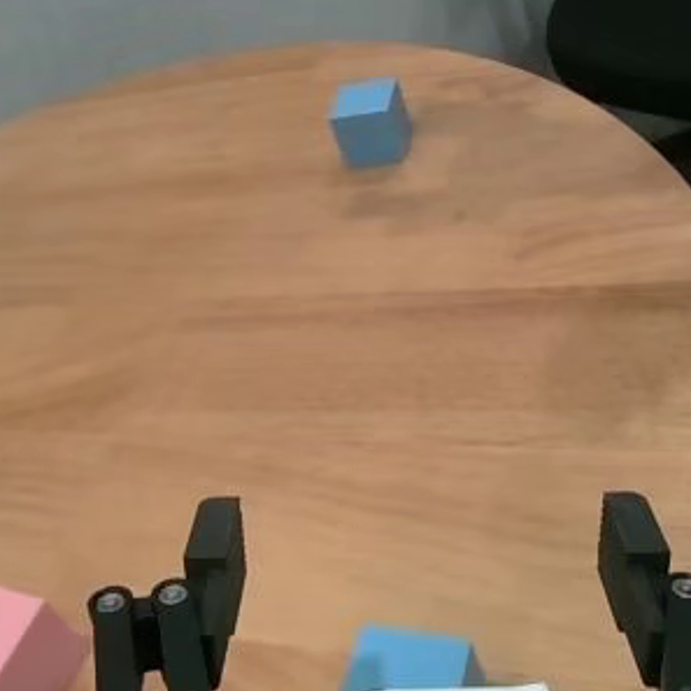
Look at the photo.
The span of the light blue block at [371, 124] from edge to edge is 0.036 metres.
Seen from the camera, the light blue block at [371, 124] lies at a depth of 0.435 metres.
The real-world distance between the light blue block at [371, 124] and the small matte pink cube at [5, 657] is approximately 0.273 metres.
